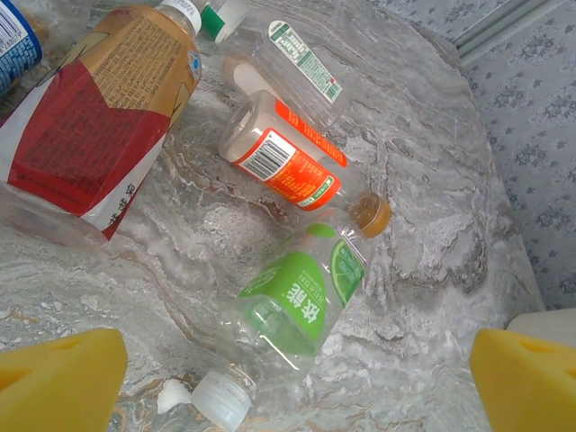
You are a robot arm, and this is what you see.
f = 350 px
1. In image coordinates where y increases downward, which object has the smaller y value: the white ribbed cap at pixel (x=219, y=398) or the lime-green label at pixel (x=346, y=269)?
The lime-green label.
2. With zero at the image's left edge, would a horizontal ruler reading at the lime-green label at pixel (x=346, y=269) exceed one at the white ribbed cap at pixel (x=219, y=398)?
Yes.
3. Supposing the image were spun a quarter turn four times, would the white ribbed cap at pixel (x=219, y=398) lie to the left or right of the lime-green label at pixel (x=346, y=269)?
Left.
